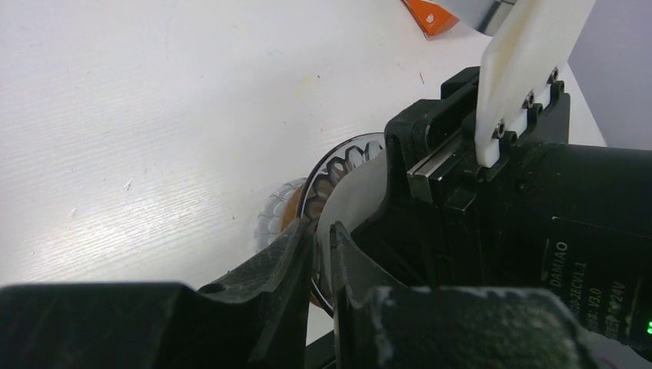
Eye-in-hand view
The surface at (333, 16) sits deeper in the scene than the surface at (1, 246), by 0.145m.
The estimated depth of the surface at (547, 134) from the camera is 0.113m.
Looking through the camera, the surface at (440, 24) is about 0.413m away.
